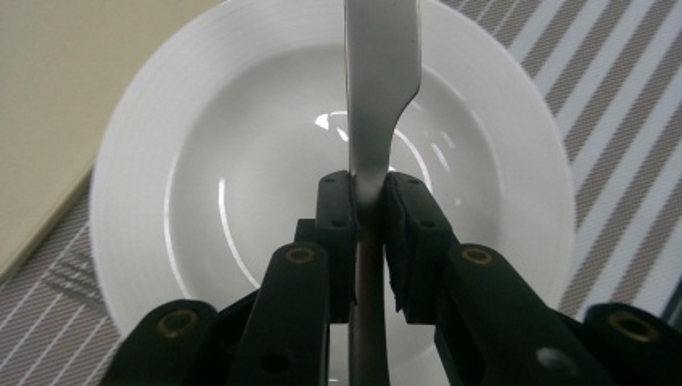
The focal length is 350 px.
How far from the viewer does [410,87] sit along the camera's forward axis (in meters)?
0.093

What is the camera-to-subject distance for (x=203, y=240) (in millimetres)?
166

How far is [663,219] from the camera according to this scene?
0.646ft

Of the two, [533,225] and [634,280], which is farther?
[634,280]

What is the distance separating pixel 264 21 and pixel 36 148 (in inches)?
5.31

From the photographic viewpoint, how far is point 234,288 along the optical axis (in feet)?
0.548

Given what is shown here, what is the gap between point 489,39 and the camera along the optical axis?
16.8 centimetres

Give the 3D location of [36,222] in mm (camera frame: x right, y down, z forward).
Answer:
(-152, 15, 173)

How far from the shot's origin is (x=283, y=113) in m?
0.182

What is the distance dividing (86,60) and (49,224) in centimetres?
8.9

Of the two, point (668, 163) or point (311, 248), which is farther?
point (668, 163)

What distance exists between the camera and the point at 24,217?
17.3 cm

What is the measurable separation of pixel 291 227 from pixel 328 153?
44mm

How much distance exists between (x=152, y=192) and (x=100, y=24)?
0.108 metres

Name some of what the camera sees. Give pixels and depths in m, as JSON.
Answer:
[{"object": "knife", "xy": [378, 79], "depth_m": 0.092}, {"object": "plate", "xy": [161, 161], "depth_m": 0.157}]

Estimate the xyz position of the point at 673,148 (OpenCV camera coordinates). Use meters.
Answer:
(0.193, -0.026, 0.202)

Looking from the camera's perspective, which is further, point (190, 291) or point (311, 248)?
point (190, 291)

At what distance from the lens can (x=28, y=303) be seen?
0.573 ft
